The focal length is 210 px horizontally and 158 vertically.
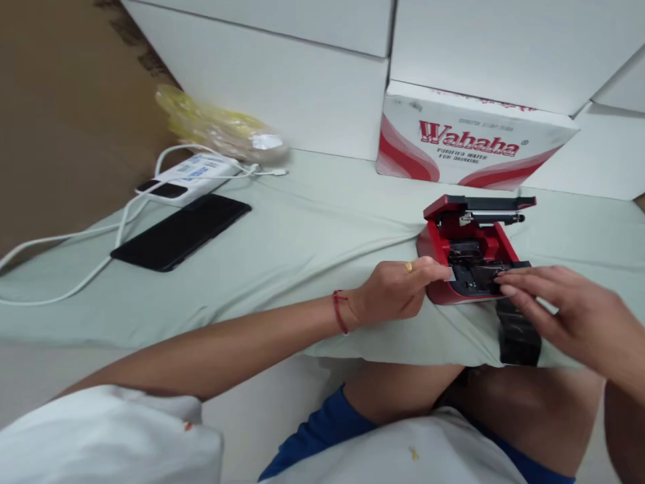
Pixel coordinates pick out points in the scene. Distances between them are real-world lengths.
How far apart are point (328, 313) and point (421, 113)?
40.7cm

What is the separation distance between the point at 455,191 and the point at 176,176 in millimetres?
494

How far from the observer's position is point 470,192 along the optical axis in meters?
0.389

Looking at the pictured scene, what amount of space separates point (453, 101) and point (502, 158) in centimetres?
16.1

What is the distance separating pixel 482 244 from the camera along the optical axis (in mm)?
260

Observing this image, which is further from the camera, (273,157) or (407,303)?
(273,157)

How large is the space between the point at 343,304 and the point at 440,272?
0.129 m

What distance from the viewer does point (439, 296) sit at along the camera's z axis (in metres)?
0.274

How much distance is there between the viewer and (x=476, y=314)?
10.05 inches

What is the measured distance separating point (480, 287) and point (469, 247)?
10.4cm

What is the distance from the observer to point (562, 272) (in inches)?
5.31

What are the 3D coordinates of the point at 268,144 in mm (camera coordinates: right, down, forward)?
(-83, -222, 431)

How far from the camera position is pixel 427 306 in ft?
0.908

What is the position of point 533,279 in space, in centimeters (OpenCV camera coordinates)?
(18.7, 4.6, 14.1)

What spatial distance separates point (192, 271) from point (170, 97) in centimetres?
35.6

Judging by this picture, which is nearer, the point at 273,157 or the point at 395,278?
the point at 395,278

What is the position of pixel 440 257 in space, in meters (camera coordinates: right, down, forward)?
(0.145, 0.027, 0.239)

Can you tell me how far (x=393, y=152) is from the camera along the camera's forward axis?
1.300 ft

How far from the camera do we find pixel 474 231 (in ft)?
0.919

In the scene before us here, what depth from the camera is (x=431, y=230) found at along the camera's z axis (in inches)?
10.30
